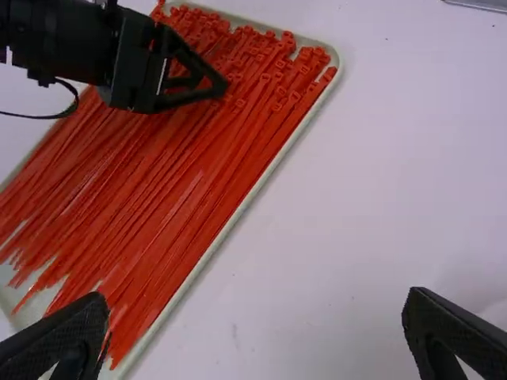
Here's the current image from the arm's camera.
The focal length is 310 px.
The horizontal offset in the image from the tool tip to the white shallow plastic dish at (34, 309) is 204 millimetres left.
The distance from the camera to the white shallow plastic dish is 283 millimetres.
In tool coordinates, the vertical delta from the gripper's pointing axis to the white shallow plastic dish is 146 millimetres down.
